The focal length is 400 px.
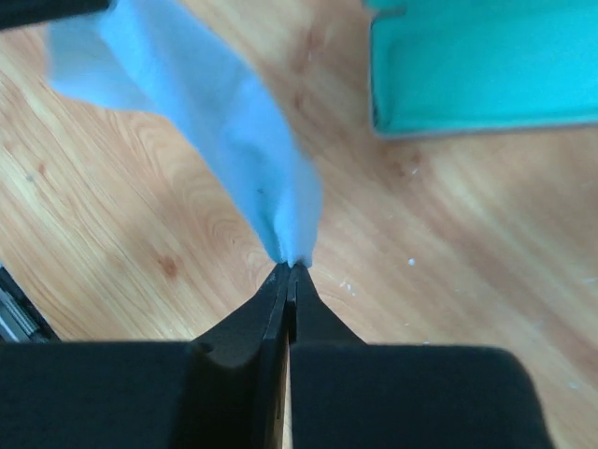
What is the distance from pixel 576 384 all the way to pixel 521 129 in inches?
5.43

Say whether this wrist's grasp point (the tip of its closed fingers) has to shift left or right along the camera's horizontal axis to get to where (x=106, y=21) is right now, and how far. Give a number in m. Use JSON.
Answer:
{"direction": "left", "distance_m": 0.042}

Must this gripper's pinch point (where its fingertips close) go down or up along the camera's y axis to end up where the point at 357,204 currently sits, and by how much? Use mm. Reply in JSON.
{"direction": "up", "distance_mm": 30}

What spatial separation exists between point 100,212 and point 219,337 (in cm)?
25.1

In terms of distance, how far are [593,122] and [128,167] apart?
28.1 centimetres

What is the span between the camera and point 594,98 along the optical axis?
19.4cm

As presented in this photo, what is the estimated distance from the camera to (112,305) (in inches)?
11.70

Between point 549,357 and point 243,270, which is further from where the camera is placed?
point 243,270

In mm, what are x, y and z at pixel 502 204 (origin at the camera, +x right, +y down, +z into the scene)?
(109, -11, 212)

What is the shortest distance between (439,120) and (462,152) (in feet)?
0.071

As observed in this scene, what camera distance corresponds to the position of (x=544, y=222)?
20.7 centimetres

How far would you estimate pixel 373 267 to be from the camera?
23.6 cm

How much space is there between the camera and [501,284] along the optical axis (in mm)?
215

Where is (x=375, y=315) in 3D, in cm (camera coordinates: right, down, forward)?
(4.5, 5.4, 23.8)

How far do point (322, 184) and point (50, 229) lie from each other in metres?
0.217

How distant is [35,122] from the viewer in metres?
0.307

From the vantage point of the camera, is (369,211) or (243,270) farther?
(243,270)

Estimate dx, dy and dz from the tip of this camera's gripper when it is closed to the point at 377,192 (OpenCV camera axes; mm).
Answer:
(48, -37, 83)

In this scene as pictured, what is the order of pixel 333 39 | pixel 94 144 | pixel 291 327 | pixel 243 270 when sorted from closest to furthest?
pixel 291 327 < pixel 333 39 < pixel 243 270 < pixel 94 144

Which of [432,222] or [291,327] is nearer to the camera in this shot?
[291,327]

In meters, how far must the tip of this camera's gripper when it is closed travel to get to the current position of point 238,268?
0.120

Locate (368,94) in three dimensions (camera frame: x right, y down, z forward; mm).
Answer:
(40, -75, 229)

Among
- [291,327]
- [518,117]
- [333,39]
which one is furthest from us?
[333,39]

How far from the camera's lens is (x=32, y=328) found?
33.8 centimetres

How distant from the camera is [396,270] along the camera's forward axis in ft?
0.762

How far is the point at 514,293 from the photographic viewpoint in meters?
0.214

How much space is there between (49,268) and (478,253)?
307 millimetres
